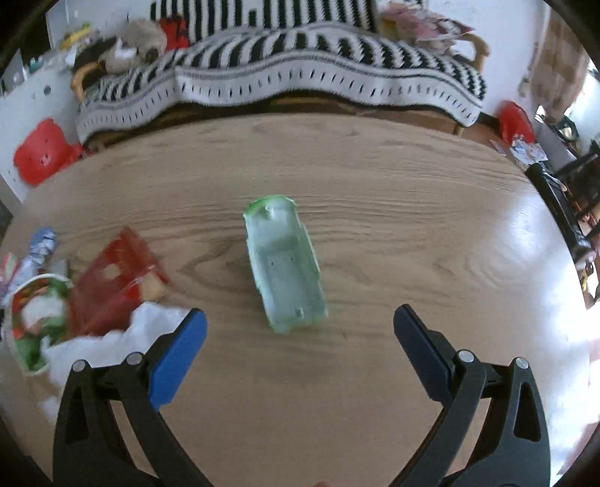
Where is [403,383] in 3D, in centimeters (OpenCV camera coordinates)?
(5.9, 7.8, 10.6)

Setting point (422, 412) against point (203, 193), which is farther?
point (203, 193)

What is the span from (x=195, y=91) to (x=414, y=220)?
2.317 feet

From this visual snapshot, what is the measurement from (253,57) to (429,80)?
1.743ft

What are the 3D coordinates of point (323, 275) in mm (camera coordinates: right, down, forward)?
(13, 18, 142)

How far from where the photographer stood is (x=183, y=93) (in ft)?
1.69

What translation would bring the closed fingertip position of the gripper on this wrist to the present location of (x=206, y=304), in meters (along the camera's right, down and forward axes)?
(-0.061, 0.000, 0.003)

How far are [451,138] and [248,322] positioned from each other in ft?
1.03

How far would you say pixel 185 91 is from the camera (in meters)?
0.51

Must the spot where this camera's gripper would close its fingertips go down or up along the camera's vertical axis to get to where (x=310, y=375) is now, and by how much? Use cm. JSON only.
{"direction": "down", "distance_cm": 3.4}

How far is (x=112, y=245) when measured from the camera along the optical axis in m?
0.13

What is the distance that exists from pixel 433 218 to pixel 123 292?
22.9 cm

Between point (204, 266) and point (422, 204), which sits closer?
point (204, 266)

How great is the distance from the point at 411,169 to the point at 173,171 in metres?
0.24

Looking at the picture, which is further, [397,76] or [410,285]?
[397,76]

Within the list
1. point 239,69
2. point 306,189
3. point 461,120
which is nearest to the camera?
point 306,189

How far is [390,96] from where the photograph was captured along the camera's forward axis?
55.4 centimetres

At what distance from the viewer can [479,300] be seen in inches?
5.03

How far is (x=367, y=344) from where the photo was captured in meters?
0.12

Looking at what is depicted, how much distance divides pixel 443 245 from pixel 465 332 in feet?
0.22

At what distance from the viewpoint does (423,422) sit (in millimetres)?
91

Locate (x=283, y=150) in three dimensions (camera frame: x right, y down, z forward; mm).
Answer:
(-17, -91, 207)

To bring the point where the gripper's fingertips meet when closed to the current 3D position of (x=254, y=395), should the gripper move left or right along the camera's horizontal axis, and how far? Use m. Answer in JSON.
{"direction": "left", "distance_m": 0.027}

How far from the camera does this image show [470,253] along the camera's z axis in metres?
0.15

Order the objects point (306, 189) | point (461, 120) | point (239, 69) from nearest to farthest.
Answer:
point (306, 189), point (239, 69), point (461, 120)

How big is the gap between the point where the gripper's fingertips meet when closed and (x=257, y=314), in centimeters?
2.7

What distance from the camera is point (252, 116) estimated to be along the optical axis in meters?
0.25
